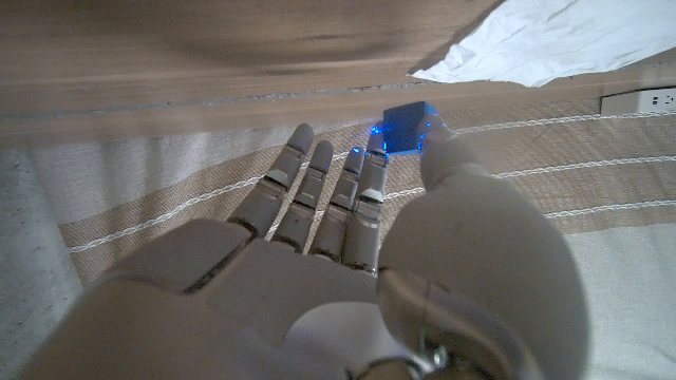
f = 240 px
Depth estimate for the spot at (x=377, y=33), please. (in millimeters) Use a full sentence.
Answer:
The spot at (x=377, y=33) sits 131 millimeters from the camera.
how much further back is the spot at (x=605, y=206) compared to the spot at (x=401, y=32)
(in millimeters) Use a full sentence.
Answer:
The camera's distance to the spot at (x=605, y=206) is greater than its distance to the spot at (x=401, y=32) by 444 millimeters.
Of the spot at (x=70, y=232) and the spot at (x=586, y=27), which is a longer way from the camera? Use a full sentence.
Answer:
Of the spot at (x=70, y=232) and the spot at (x=586, y=27), the more distant from the viewpoint is the spot at (x=70, y=232).
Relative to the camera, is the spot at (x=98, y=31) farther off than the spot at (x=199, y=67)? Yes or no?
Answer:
no
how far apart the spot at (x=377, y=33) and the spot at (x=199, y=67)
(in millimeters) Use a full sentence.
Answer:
A string stretched from the spot at (x=377, y=33) to the spot at (x=199, y=67) would measure 114 millimeters.
